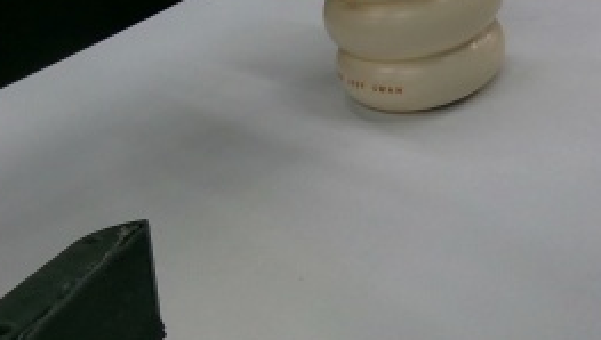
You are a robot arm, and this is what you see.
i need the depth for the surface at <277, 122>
323 mm.

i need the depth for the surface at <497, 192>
219 mm.

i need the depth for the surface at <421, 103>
278 mm.

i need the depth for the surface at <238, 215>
255 mm.

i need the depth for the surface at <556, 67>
291 mm.

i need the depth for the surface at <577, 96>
262 mm.

